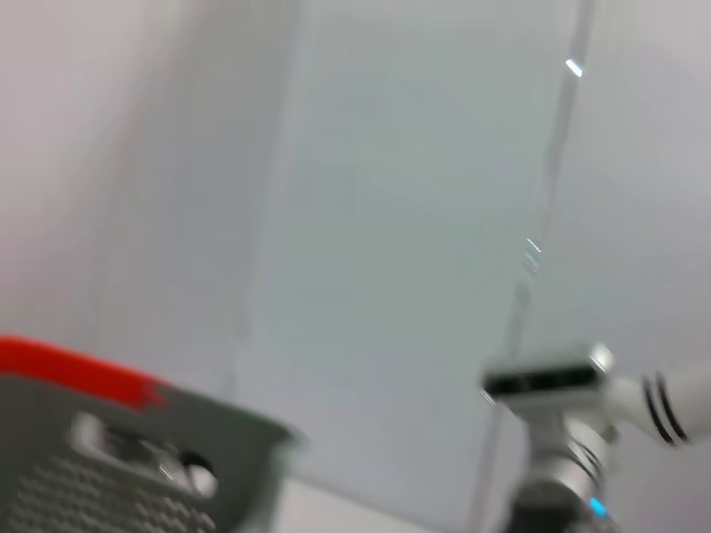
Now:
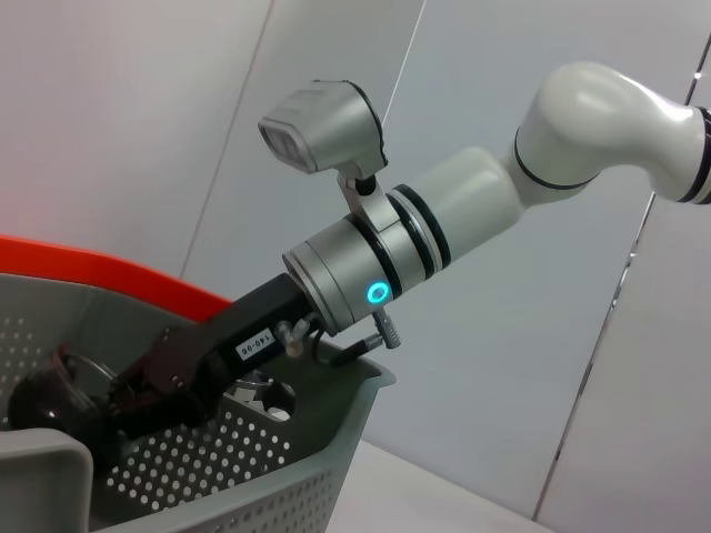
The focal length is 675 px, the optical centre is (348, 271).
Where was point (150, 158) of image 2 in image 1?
[42, 227]
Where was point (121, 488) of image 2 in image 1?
out of view
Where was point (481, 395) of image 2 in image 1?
[405, 422]
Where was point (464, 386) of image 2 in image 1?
[389, 415]
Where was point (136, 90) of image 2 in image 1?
[20, 162]
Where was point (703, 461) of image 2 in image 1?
[616, 464]
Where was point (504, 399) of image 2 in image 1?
[428, 423]
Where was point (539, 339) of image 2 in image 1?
[455, 361]
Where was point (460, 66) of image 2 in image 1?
[356, 103]
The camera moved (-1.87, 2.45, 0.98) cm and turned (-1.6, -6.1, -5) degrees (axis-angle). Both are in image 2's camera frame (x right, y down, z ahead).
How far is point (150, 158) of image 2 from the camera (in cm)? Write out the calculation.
Same point in image 1: (42, 227)
Lens distortion: small
With the camera's turn undone = (42, 227) rotated by (1.6, 6.1, 5) degrees = (130, 188)
Shift in y = 188 - 158 = 30 px
Pixels from centre = 188 - 271 = -83 px
Depth = (focal length × move down - pixels from centre × move ahead) / shift = (675 × 2.45 - (-83) × 0.98) / 30 = (1653.75 - (-81.34)) / 30 = 1735.09 / 30 = 57.8 cm
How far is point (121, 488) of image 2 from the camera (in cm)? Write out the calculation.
Same point in image 1: out of view, so can't triangulate
Estimated depth ≈ 49.8 cm
